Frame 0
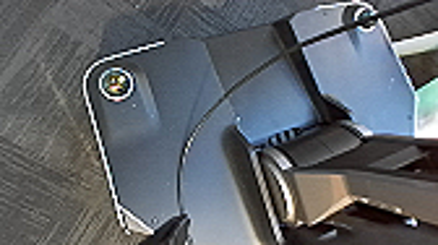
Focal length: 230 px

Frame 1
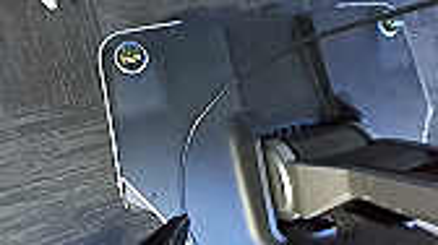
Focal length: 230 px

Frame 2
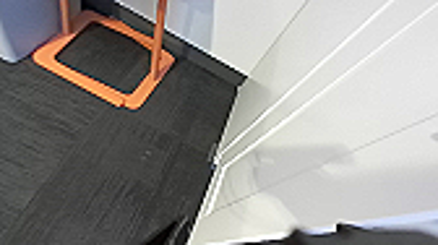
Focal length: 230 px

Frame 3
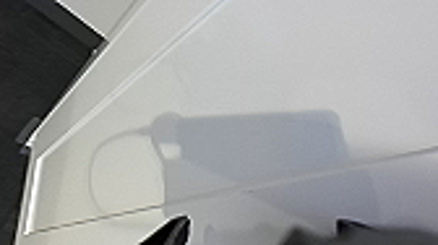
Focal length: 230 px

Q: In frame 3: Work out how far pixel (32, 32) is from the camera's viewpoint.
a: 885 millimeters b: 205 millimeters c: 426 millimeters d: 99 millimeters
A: a
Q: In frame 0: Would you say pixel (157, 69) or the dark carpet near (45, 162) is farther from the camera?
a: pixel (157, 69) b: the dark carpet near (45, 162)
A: b
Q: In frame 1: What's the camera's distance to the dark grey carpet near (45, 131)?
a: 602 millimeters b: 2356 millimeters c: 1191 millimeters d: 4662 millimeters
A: a
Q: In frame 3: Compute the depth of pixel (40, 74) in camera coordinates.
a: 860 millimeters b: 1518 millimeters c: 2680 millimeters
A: a
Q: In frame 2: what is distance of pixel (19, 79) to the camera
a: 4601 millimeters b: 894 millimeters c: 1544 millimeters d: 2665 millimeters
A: b
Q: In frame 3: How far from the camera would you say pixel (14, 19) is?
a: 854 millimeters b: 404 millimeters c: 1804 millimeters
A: a
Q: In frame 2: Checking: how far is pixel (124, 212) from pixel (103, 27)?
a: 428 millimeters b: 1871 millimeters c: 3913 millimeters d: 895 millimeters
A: d
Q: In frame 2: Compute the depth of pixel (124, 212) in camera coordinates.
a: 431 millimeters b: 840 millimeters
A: b
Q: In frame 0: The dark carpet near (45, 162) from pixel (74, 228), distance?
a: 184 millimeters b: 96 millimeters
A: a
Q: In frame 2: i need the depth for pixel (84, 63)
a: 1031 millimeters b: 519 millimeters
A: a
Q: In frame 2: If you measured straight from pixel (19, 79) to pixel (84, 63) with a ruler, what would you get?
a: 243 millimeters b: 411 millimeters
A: a
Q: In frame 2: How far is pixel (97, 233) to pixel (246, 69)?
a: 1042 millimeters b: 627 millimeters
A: a
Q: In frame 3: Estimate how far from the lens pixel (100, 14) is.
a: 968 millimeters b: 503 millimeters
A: a
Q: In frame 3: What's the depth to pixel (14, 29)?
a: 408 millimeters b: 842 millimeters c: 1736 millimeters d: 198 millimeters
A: b
